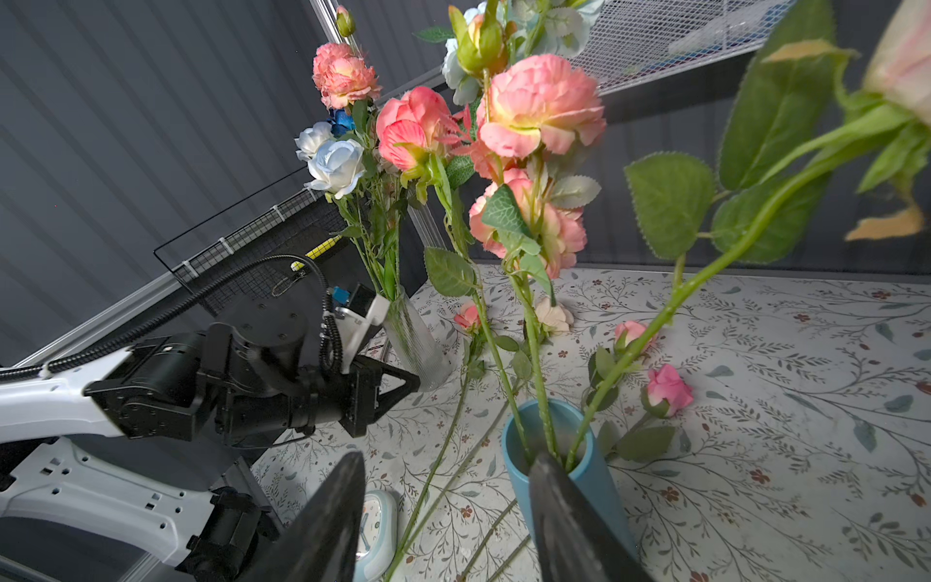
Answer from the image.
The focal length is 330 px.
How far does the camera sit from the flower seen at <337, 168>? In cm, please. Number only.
39.9

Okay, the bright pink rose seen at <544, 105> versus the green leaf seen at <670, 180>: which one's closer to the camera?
green leaf

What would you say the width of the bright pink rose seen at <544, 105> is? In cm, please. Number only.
5.9

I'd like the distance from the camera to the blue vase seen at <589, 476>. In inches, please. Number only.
9.1

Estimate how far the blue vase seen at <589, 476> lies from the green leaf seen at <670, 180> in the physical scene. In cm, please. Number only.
19.9

